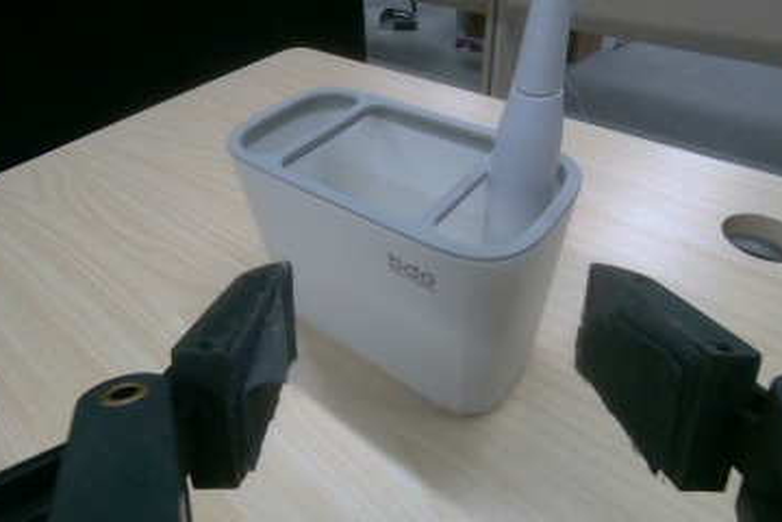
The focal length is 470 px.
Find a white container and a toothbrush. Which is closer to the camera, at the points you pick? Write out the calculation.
White container: at (361, 168), depth ≈ 26.3 cm
Toothbrush: at (528, 138), depth ≈ 15.5 cm
Compare the depths: 15.5 < 26.3
Answer: toothbrush
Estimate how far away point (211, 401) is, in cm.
6.7
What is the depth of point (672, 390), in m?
0.07
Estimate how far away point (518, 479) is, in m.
0.21
